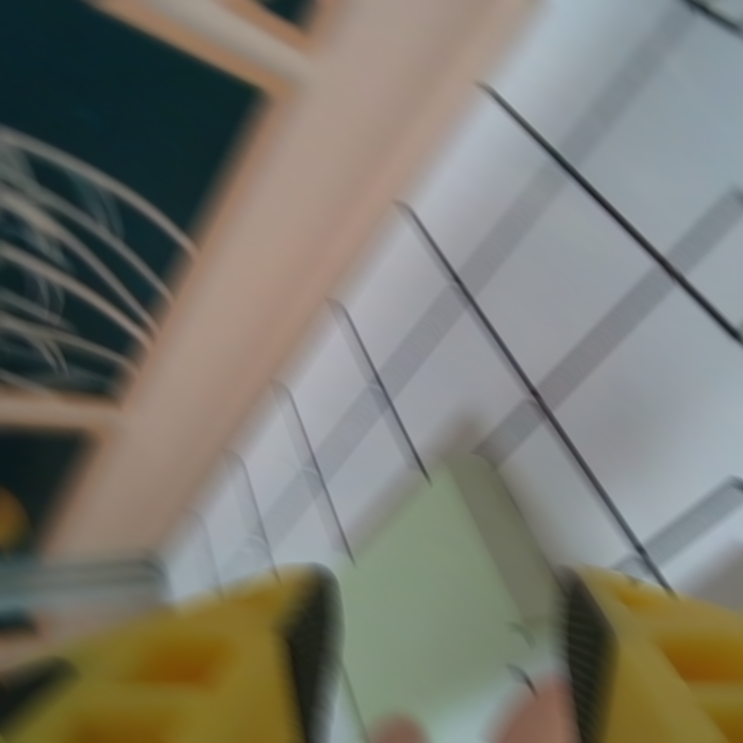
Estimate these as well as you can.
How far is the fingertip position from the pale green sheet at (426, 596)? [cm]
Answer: I'd put it at 25.3cm.
